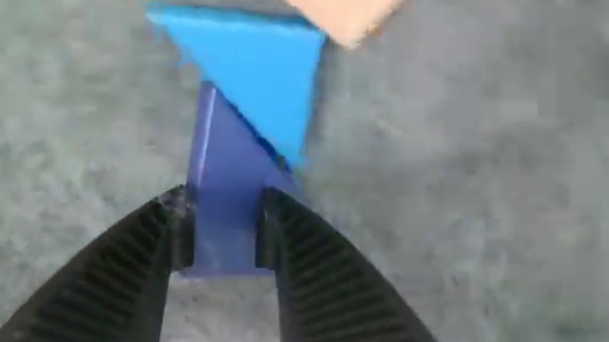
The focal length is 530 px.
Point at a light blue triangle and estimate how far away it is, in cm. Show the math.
Location: (259, 59)
Opposite edges: (220, 89), (296, 18)
Apparent span = sqrt((296 - 220)^2 + (89 - 18)^2) = 104 px
True span: about 2.2 cm
Depth = focal length * true span / apparent span = 530 * 2.2 / 104 = 11.2 cm
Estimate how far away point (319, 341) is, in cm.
8.3
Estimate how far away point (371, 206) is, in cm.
13.5
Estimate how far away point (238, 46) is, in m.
0.109
